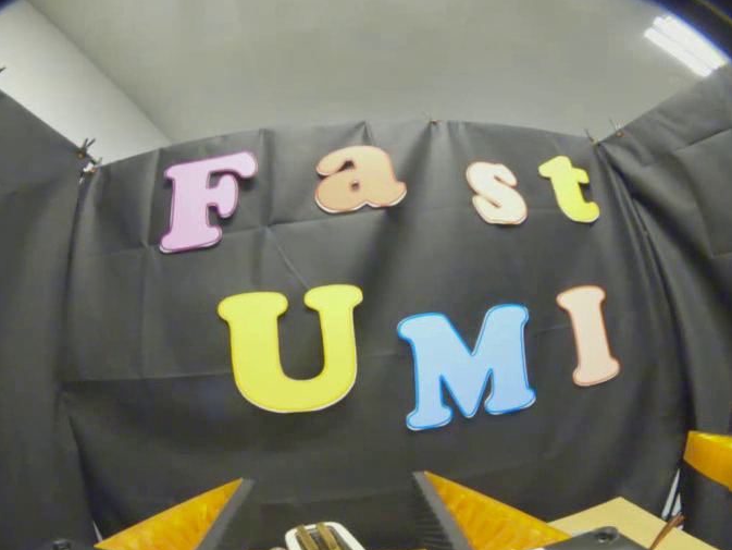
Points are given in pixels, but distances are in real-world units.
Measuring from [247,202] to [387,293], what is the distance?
0.389 metres

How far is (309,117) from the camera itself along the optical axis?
2.233 m

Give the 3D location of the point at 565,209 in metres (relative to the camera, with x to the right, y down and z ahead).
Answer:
(0.520, -0.210, 0.792)

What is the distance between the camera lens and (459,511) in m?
0.095

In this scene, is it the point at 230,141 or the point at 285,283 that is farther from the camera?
the point at 230,141

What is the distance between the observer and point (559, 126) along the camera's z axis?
2.166 m

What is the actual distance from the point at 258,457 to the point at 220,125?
2.507m

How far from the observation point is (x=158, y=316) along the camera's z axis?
25.20 inches

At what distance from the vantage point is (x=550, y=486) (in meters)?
0.590

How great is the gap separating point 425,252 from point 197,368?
54.3 cm

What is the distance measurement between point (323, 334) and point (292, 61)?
2.019 meters

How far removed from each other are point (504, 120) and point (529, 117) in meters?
0.201

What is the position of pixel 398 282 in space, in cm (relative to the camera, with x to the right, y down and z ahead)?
(6.6, 1.7, 69.8)

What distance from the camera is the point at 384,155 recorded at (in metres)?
0.805

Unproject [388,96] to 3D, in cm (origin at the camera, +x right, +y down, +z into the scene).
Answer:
(18.6, -137.2, 206.1)

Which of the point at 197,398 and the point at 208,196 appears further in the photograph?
the point at 208,196

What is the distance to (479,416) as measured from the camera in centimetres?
63.1

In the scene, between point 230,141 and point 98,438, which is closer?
point 98,438

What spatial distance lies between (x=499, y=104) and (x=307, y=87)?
1.299 m

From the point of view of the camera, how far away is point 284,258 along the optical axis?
704 millimetres

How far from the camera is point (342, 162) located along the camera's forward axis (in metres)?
0.788
